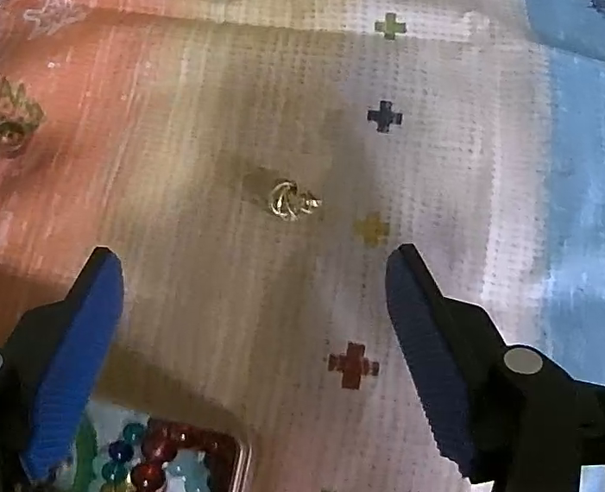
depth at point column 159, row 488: 18.7 cm.
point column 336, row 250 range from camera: 22.4 cm.
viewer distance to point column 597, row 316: 21.6 cm.
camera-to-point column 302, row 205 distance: 23.0 cm.
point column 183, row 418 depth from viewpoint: 20.5 cm.
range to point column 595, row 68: 24.9 cm.
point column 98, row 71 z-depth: 24.8 cm.
